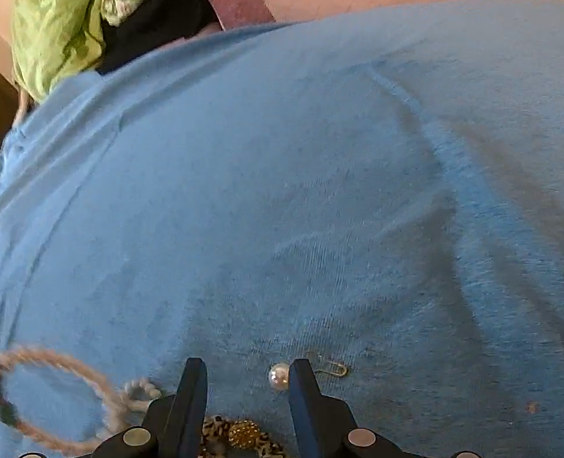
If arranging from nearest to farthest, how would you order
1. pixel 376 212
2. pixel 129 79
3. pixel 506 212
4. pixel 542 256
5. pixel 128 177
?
pixel 542 256 → pixel 506 212 → pixel 376 212 → pixel 128 177 → pixel 129 79

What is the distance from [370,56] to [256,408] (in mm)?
282

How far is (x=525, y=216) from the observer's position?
0.143 m

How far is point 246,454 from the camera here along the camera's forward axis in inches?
5.00

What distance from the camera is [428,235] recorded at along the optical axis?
0.527ft

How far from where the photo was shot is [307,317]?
0.524 ft

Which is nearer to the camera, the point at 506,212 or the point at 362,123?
the point at 506,212

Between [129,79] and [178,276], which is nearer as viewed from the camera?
[178,276]

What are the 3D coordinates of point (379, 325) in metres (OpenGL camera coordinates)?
(0.042, -0.039, -0.144)

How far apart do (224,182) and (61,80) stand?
54.3 centimetres

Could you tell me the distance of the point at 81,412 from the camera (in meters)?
0.171

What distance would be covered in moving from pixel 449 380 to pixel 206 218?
0.173 m

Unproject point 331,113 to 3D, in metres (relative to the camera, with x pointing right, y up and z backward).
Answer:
(0.037, 0.084, -0.248)

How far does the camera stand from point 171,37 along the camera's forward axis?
537 mm

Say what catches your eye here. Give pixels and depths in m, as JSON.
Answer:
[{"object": "pearl earring", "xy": [279, 376], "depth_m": 0.141}]

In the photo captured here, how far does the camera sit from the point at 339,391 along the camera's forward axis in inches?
5.23

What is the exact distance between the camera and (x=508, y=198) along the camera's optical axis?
0.152 m

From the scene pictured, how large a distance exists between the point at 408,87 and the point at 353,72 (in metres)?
0.057
